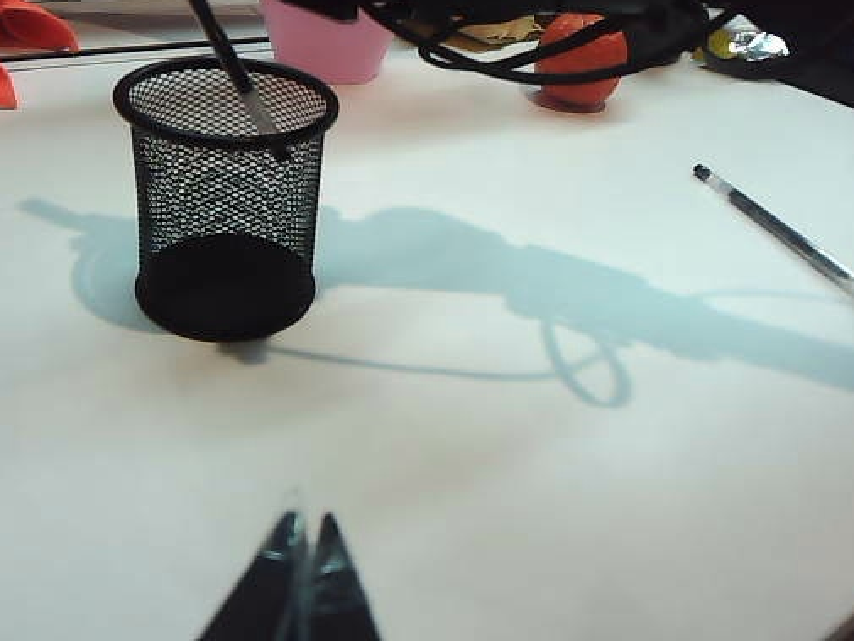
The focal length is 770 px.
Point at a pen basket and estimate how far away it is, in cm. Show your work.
Position in the image: (225, 220)
Endpoints: (225, 68), (225, 342)
Size in pixels = 342 − 68 = 274 px
Actual size ≈ 12.1 cm
Depth = focal length × actual size ÷ size in pixels = 770 × 12.1 ÷ 274 = 34.0 cm
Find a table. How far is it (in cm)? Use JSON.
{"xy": [501, 472], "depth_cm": 29.2}
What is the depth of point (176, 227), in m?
0.316
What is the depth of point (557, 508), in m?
0.282
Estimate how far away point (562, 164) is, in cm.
53.0
